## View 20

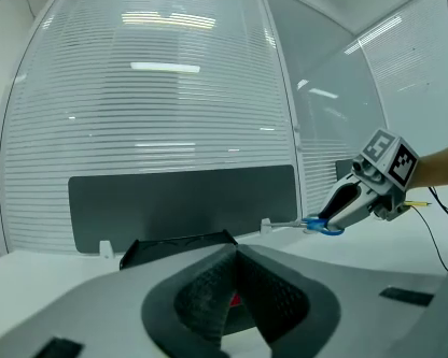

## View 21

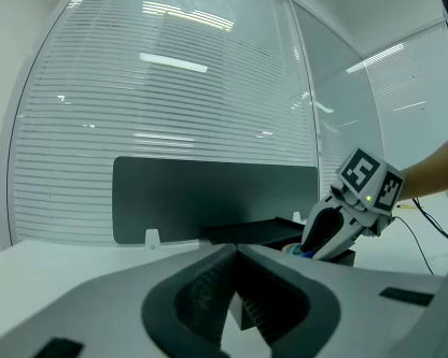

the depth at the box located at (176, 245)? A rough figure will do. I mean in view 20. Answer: About 37 cm.
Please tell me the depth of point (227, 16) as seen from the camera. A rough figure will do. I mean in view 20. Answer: The depth is 61 cm.
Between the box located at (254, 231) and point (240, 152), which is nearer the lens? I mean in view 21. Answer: The box located at (254, 231).
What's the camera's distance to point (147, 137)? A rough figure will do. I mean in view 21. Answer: About 46 cm from the camera.
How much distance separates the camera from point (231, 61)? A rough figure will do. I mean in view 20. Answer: Close to 61 cm.
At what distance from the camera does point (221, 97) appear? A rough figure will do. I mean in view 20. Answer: Close to 59 cm.
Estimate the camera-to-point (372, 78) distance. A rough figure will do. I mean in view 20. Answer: Point (372, 78) sits about 104 cm away.
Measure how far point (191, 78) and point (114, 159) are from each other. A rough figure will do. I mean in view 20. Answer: About 40 cm.
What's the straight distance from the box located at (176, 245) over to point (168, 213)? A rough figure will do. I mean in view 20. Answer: approx 13 cm
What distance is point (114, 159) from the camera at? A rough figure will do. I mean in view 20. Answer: That's 48 cm.
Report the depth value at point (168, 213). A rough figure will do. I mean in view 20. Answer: That's 48 cm.
